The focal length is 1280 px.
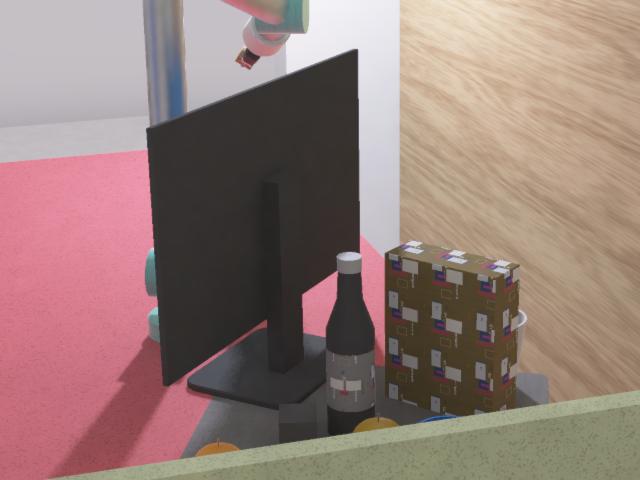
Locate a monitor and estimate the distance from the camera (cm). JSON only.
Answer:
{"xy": [254, 229], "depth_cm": 166.6}

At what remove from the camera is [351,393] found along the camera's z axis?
5.100 ft

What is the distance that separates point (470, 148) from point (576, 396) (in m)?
0.609

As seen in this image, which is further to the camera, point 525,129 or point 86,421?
point 525,129

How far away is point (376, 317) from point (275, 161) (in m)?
0.370

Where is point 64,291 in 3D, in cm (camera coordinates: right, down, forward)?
(-41.4, 8.3, 207.7)

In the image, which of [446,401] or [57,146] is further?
[57,146]

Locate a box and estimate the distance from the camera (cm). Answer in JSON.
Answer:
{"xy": [450, 329], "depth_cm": 159.4}

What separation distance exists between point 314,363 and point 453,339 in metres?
0.251

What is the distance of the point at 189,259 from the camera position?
1538 millimetres

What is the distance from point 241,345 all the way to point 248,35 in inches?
22.62

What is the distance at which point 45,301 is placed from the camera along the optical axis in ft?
6.683

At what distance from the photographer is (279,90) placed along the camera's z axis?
65.86 inches

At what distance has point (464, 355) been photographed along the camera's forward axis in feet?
5.223

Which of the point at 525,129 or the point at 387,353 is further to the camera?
the point at 525,129

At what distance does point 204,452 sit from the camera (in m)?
1.438

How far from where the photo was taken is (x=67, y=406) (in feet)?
5.520

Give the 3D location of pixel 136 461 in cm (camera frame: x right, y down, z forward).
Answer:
(-22.0, 26.6, 153.9)

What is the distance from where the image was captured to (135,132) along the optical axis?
5.583 meters
